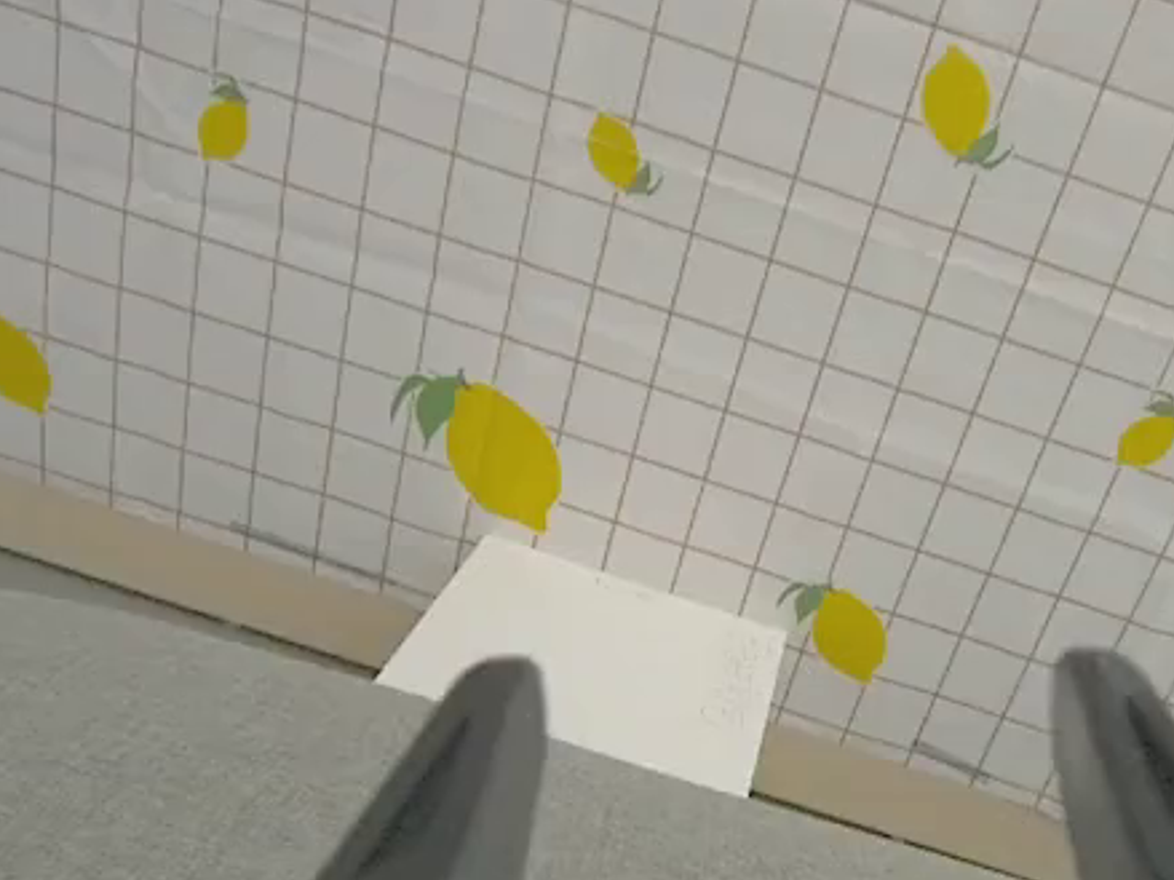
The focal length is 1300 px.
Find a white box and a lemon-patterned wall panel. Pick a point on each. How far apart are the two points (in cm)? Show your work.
White box: pixel (608, 667), depth ~ 80.3 cm
Lemon-patterned wall panel: pixel (710, 226), depth ~ 76.8 cm
Offset across the image ~ 27.0 cm
Depth offset = 80.3 - 76.8 = 3.5 cm
Total distance = sqrt(offset across the image**2 + depth offset**2) = sqrt(27.0**2 + 3.5**2) = 27.2 cm
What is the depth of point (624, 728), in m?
0.756
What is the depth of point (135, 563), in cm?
92.5
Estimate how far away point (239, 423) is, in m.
0.864
